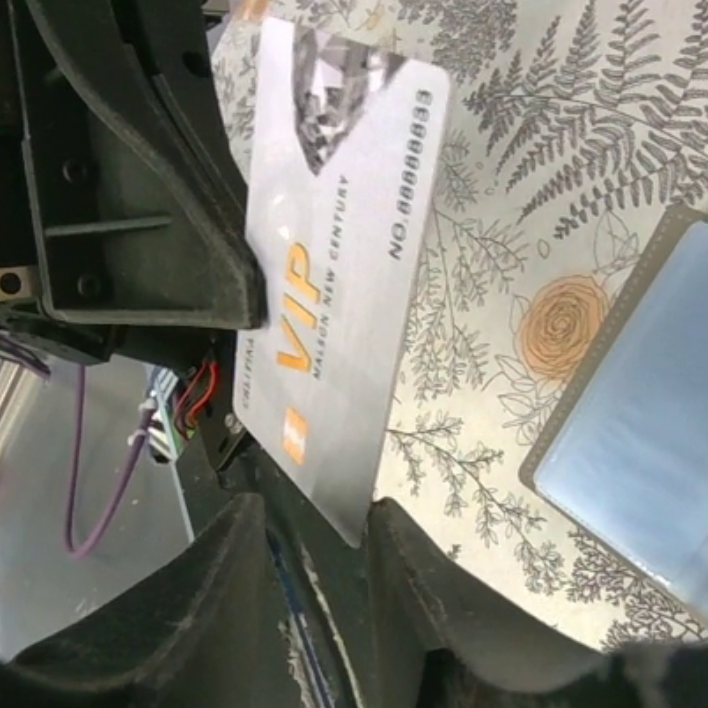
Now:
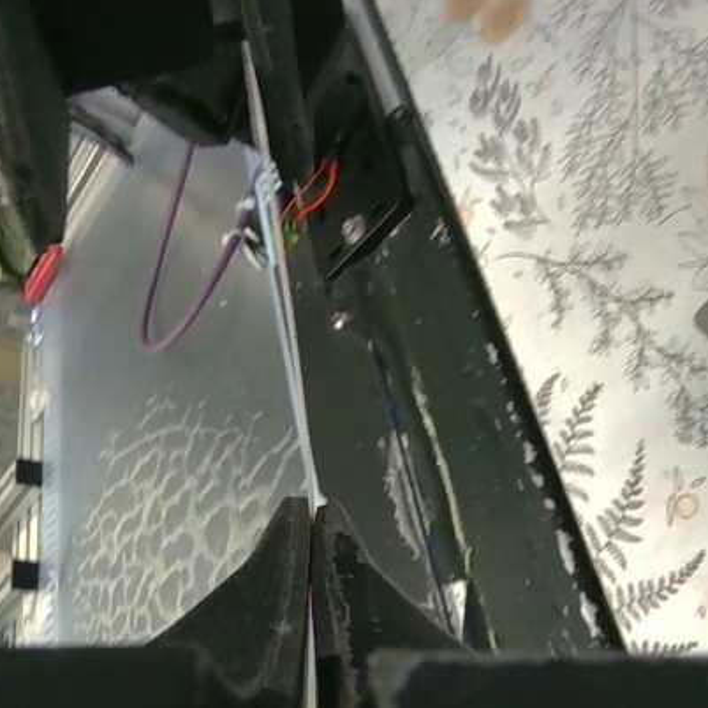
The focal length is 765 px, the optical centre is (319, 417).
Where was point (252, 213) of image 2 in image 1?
[153, 413]
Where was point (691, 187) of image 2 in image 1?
[501, 354]
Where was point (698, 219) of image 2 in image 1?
[512, 381]
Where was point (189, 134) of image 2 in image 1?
[75, 356]
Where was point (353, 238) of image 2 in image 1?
[235, 430]
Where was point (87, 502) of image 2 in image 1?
out of view
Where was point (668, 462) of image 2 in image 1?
hidden
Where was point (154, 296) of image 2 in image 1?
[75, 501]
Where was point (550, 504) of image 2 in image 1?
hidden
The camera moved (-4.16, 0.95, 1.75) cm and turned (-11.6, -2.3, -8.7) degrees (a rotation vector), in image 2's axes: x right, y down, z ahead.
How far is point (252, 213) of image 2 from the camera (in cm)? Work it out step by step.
Match in image 1: (153, 413)
Lens distortion: small
With the camera's turn undone = (153, 413) rotated by (11.6, 2.3, 8.7) degrees = (196, 234)
Shift in x = 196 - 252 = -56 px
Pixels from centre = 196 - 319 = -123 px
Depth = (focal length * move right - pixels from centre * move ahead) / shift = (765 * (-4.16) - (-123) * 1.75) / (-56) = (-3182.4 - (-215.25)) / (-56) = -2967.15 / (-56) = 53.0 cm
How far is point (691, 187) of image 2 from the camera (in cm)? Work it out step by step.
Match in image 1: (501, 354)
Lens distortion: small
With the camera's turn undone = (501, 354) rotated by (11.6, 2.3, 8.7) degrees = (561, 225)
Shift in x = 561 - 691 = -130 px
Pixels from centre = 561 - 319 = 242 px
Depth = (focal length * move right - pixels from centre * move ahead) / shift = (765 * (-4.16) - 242 * 1.75) / (-130) = (-3182.4 - 423.5) / (-130) = -3605.9 / (-130) = 27.7 cm
